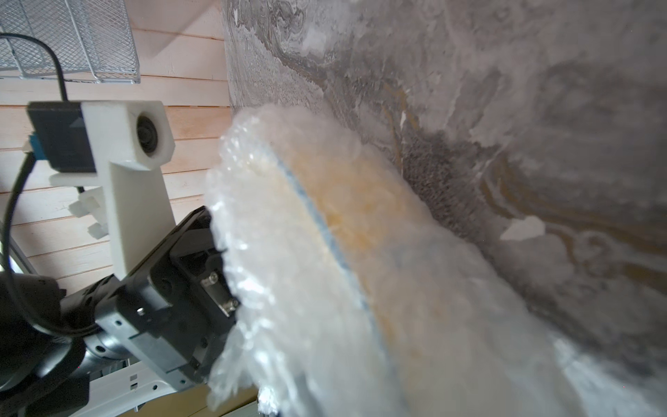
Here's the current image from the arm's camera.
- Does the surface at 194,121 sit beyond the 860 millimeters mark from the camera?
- no
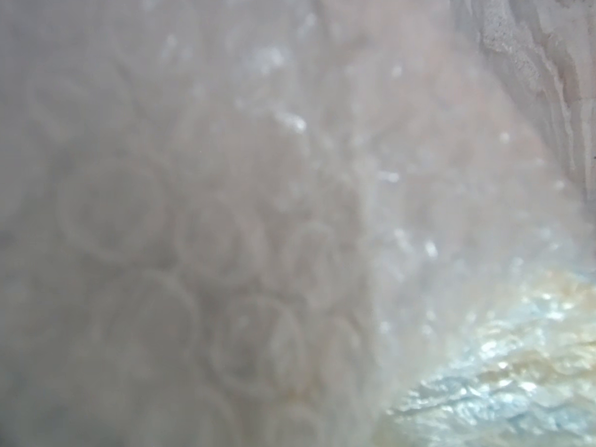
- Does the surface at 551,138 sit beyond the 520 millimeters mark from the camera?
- no
